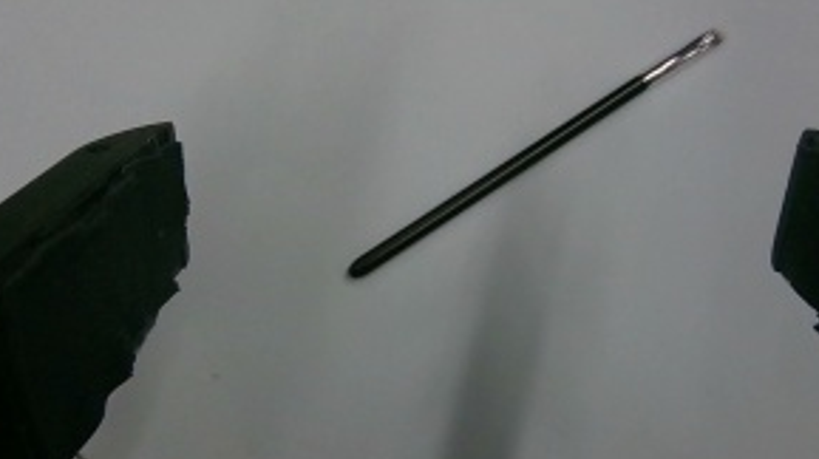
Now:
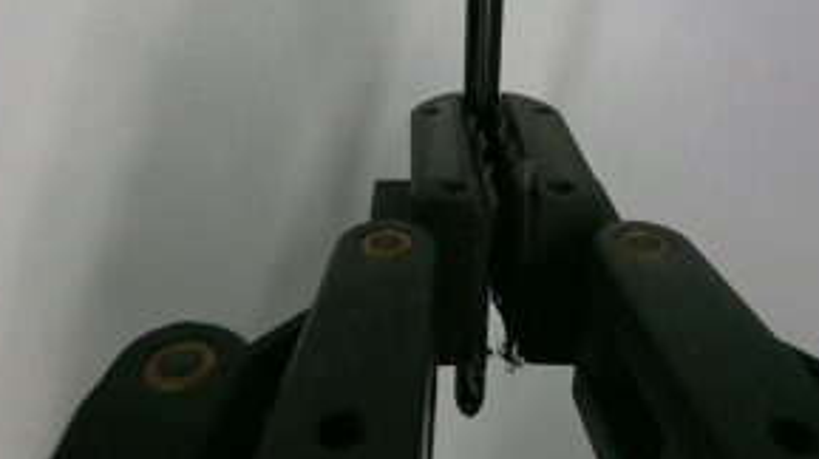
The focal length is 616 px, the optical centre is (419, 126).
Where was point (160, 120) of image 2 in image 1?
[219, 59]
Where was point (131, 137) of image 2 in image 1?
[196, 70]
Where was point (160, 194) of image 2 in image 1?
[210, 108]
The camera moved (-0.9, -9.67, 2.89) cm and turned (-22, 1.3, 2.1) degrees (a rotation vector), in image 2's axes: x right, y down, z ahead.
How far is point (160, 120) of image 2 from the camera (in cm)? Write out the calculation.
In image 1: (219, 59)
Lens distortion: small
Corrected for the turn = (219, 59) rotated by (22, -1.3, -2.1) degrees = (170, -197)
Shift in y = -197 - 120 = -317 px
Pixels from centre = -197 - 126 = -323 px
Depth = (focal length × move down - pixels from centre × move ahead) / shift = (616 × (-9.67) - (-323) × 2.89) / (-317) = (-5956.72 - (-933.47)) / (-317) = -5023.25 / (-317) = 15.8 cm
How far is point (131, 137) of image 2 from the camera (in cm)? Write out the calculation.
In image 1: (196, 70)
Lens distortion: small
Corrected for the turn = (196, 70) rotated by (22, -1.3, -2.1) degrees = (146, -182)
Shift in y = -182 - 137 = -319 px
Pixels from centre = -182 - 126 = -308 px
Depth = (focal length × move down - pixels from centre × move ahead) / shift = (616 × (-9.67) - (-308) × 2.89) / (-319) = (-5956.72 - (-890.12)) / (-319) = -5066.6 / (-319) = 15.9 cm
